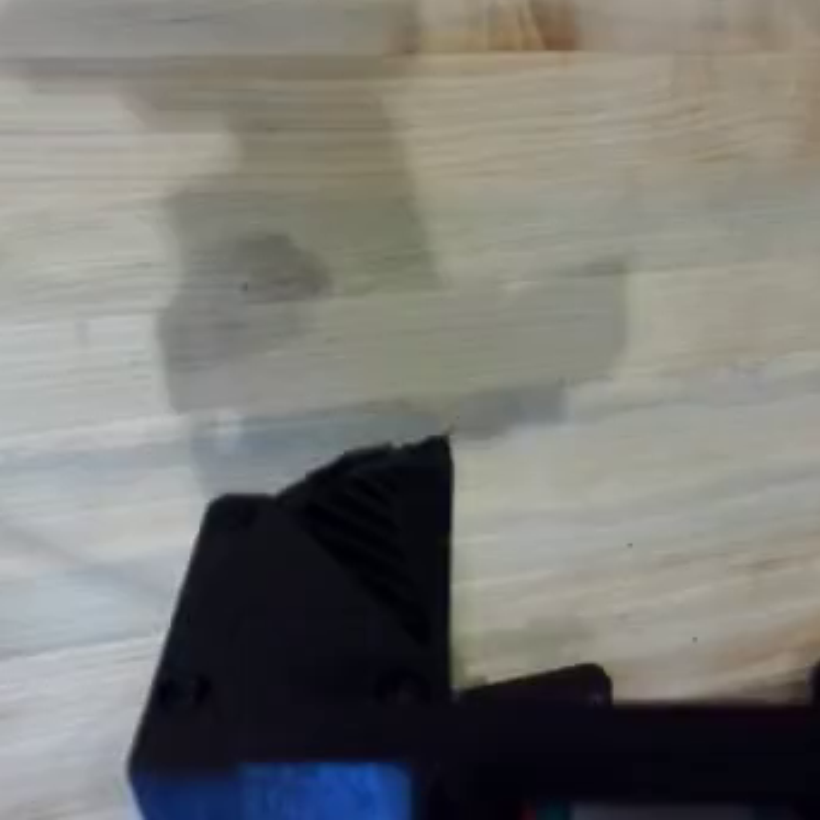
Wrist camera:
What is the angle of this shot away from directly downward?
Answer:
22 deg.
